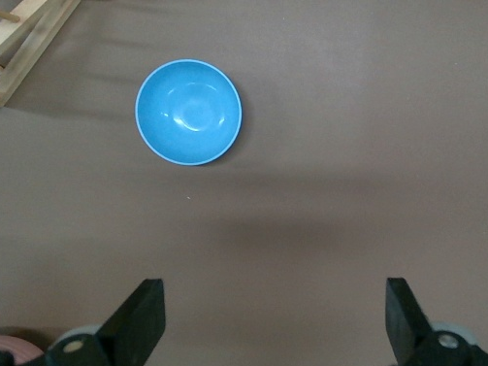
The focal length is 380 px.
check: width of the blue bowl < 24 cm?
[1] No
[2] Yes
2

